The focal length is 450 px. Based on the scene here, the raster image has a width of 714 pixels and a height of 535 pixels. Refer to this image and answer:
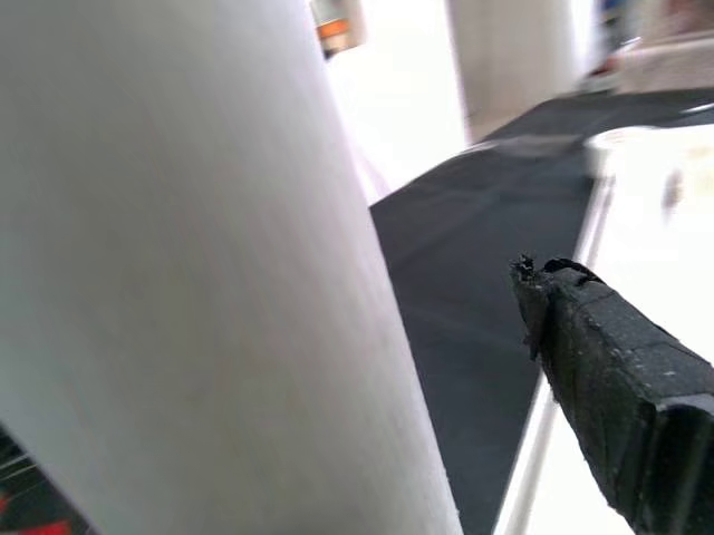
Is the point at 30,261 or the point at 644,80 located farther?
the point at 644,80

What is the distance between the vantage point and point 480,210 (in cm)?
50.6

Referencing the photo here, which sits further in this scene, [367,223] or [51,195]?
[367,223]

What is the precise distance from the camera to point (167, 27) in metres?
0.052

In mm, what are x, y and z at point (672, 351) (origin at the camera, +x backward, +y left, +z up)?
(-65, -46, -13)

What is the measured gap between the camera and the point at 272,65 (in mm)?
61

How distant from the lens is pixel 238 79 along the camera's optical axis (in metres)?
0.057

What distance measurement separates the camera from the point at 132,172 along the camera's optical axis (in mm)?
52

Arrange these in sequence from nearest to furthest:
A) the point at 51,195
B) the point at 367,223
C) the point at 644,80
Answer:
the point at 51,195 < the point at 367,223 < the point at 644,80

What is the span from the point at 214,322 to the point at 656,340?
0.065 meters

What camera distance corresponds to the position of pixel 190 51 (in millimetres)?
53

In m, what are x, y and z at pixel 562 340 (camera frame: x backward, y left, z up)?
(-0.081, -0.037, -0.014)

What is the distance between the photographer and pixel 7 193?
0.050 metres

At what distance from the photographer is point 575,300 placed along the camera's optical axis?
0.079 m

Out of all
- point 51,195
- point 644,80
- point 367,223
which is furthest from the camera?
point 644,80

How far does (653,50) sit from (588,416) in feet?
3.137

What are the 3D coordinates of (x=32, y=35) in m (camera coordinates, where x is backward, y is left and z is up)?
(-0.047, 0.034, 0.024)

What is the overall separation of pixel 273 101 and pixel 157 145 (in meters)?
0.017

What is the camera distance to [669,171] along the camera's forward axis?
413mm

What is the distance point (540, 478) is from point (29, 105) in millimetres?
228
